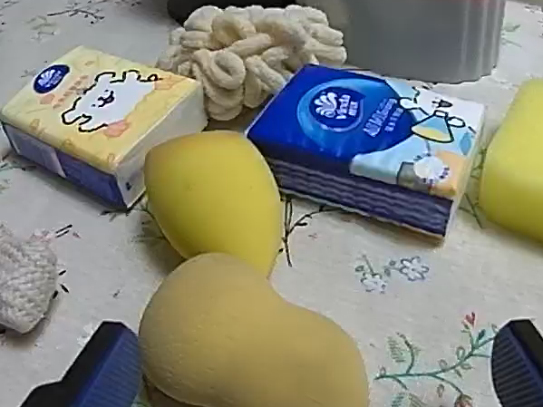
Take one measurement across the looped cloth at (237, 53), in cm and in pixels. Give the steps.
Physical span ≈ 6.0 cm
Edge pixels: (190, 78), (321, 11)
Span in pixels = √((321 - 190)² + (78 - 11)²) = 147 px
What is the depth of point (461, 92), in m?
0.244
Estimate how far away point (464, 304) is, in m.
0.163
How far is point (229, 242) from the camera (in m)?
0.151
